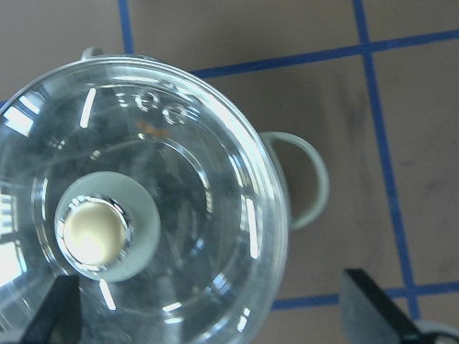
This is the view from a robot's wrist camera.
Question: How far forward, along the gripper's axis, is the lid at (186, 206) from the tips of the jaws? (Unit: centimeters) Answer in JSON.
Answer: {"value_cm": 17.6}

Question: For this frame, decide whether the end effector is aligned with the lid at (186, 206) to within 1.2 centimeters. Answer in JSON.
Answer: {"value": false}

